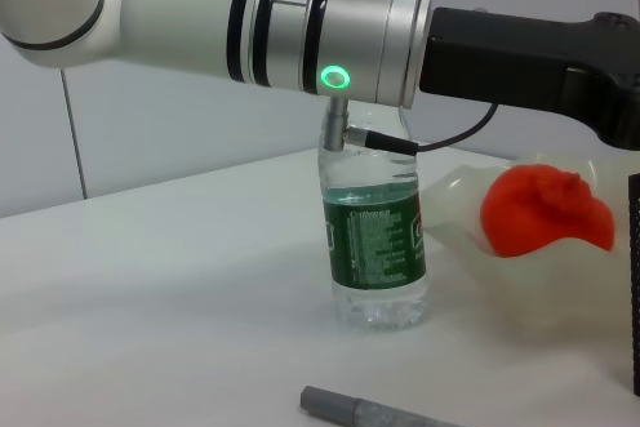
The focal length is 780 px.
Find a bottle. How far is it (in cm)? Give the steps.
Position in the image: (369, 186)
Edges: (326, 218), (420, 209)
Size in the image = √((420 − 326)² + (218 − 209)²) = 94 px
Real size ≈ 5.7 cm
Distance = focal length × real size / size in the image = 780 × 5.7 / 94 = 47.3 cm
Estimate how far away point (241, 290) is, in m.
0.577
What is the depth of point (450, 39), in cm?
36.6
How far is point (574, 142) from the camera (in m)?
0.758
